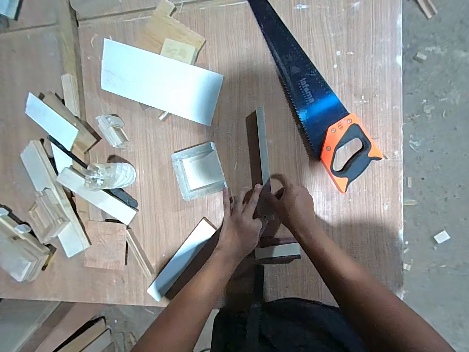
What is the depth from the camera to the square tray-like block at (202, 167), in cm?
50.5
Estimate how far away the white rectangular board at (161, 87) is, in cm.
49.5
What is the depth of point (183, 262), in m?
0.523
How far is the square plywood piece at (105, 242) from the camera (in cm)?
54.9
